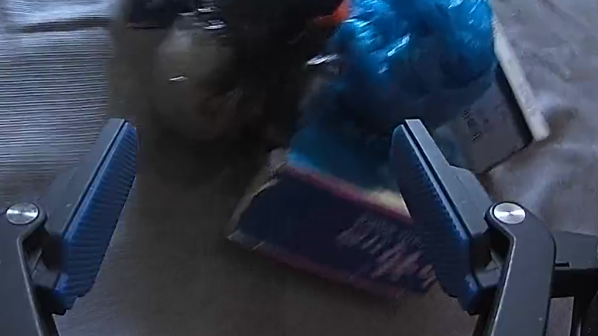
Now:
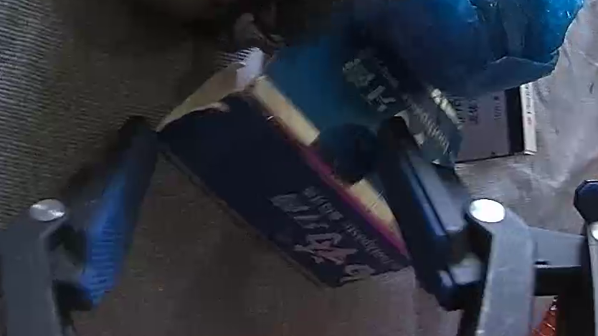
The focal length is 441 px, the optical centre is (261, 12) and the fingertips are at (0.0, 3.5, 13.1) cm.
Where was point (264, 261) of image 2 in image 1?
[348, 295]
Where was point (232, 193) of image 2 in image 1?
[304, 247]
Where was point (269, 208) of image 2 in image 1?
[338, 249]
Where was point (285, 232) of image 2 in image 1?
[361, 264]
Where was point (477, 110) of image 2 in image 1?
[488, 120]
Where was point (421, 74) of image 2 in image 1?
[382, 125]
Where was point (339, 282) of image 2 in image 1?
[422, 288]
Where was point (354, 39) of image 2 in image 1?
[332, 114]
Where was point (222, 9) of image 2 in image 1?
[246, 127]
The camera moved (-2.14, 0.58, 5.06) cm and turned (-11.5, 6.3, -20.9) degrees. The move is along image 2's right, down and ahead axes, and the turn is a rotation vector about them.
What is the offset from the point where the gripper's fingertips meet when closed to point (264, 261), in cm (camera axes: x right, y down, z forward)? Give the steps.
Match in image 1: (348, 295)
Lens distortion: too large to triangulate
Depth by eye ≈ 13.1 cm
Right of the camera ≈ 0.1 cm
Down from the camera ≈ 8.3 cm
From the fingertips = (right, down, depth) − fingertips = (0.1, 8.3, 13.1) − (0.0, 3.5, 13.1) = (0.1, 4.8, 0.0) cm
Between the fingers? no
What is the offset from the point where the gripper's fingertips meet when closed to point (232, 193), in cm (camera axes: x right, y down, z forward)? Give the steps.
Match in image 1: (304, 247)
Lens distortion: too large to triangulate
Depth by eye ≈ 11.9 cm
Right of the camera ≈ -0.8 cm
Down from the camera ≈ 5.2 cm
From the fingertips = (right, down, depth) − fingertips = (-0.8, 5.2, 11.9) − (0.0, 3.5, 13.1) = (-0.8, 1.7, -1.2) cm
Between the fingers? maybe
